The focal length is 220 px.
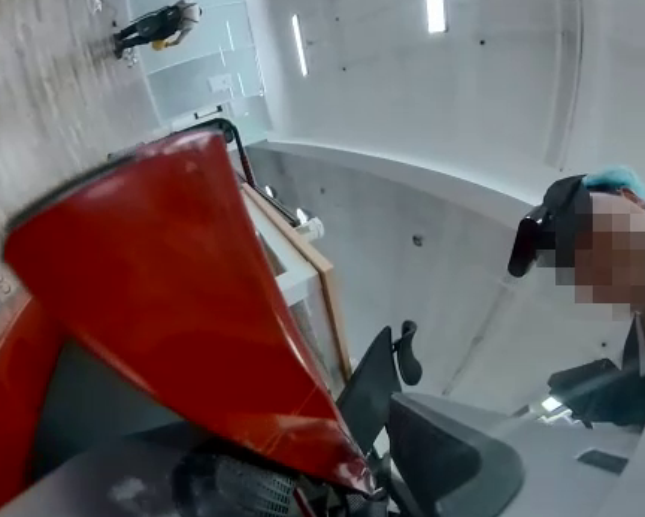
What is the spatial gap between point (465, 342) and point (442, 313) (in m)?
0.72

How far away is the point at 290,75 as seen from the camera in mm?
4670

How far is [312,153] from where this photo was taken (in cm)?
342.5

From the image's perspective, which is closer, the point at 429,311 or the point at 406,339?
the point at 406,339

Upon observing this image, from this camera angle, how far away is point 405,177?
1.98 metres

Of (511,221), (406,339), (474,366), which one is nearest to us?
(406,339)

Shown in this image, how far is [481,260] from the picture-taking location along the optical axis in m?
2.81

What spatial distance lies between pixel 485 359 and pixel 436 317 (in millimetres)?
1244

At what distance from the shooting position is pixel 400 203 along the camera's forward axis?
3865 mm

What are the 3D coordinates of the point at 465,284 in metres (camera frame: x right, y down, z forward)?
(2.294, 0.387, 3.214)

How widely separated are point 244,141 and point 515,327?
21.250 feet

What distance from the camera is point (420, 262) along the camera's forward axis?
156.22 inches

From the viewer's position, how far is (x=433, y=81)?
2.25m

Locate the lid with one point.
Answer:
(159, 293)

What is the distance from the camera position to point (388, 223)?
14.300ft

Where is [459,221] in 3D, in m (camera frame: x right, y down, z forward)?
(1.968, -0.571, 2.951)

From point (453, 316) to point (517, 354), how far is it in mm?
1310

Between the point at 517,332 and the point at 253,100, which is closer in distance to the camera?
the point at 517,332
